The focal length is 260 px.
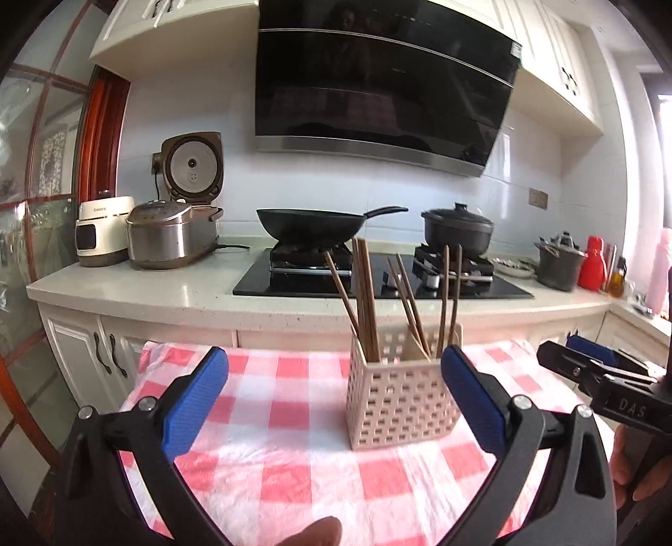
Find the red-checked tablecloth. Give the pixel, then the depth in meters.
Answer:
(294,471), 0.239 meters

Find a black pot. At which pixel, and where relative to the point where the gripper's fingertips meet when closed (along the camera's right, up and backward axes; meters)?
[458, 229], offset (0.353, 0.169, -0.544)

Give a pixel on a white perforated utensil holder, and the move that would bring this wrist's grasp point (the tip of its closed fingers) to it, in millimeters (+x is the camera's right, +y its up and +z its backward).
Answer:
(401,401), offset (73, -101, -121)

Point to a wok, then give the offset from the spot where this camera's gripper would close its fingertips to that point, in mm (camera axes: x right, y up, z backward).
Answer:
[311, 225], offset (-56, 157, -482)

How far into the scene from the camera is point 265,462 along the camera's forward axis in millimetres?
245

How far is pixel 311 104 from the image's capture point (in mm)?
713

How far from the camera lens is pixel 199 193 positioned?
837mm

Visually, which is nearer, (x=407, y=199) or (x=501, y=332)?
(x=501, y=332)

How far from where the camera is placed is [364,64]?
608 millimetres

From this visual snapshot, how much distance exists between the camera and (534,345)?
588mm

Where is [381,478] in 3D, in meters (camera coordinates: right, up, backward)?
(0.055, -0.236, -0.233)

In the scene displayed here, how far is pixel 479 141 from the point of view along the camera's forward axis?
0.80m

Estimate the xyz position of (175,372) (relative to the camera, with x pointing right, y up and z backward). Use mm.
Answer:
(-280, -169, -371)

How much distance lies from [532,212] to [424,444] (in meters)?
1.38

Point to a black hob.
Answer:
(378,282)

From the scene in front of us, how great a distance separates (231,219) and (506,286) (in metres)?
1.02

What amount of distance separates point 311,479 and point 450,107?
41.40 inches

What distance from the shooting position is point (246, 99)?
814 mm

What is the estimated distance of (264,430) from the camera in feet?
0.97

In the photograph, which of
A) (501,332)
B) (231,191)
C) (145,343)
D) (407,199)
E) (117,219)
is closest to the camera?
(145,343)

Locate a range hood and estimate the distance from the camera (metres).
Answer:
(378, 84), 0.664 metres

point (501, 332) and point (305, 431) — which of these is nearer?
point (305, 431)

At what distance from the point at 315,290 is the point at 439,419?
1.196 ft
